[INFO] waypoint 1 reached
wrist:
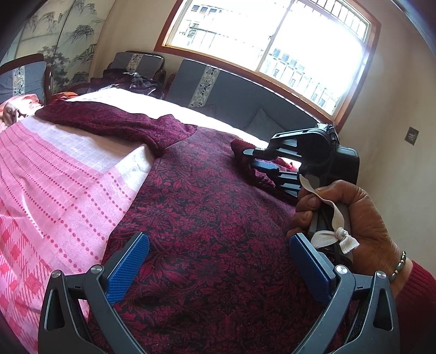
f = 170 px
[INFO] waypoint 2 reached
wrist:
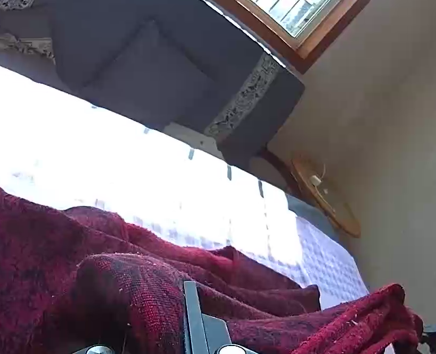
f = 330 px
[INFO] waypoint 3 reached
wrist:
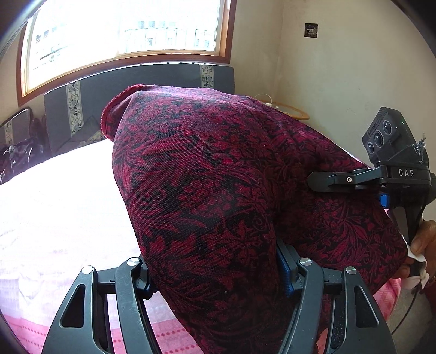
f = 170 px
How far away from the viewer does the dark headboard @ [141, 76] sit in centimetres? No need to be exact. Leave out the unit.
88
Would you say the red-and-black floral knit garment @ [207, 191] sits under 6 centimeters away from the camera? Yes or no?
No.
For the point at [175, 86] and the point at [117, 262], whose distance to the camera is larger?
point at [175, 86]
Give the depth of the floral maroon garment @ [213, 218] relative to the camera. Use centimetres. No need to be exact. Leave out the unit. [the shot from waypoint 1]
17
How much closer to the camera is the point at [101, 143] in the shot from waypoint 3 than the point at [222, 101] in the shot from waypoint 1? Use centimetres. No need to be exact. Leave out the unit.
82
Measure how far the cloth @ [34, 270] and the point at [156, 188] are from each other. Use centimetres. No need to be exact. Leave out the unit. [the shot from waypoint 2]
26
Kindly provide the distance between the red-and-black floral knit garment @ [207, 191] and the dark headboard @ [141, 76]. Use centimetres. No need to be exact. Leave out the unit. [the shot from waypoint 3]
120
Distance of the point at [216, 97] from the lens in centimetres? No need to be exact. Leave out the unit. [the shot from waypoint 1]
119
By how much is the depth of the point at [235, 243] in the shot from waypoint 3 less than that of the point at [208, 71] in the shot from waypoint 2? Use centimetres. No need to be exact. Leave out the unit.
120
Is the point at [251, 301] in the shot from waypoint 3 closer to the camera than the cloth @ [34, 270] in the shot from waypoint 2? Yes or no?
Yes.
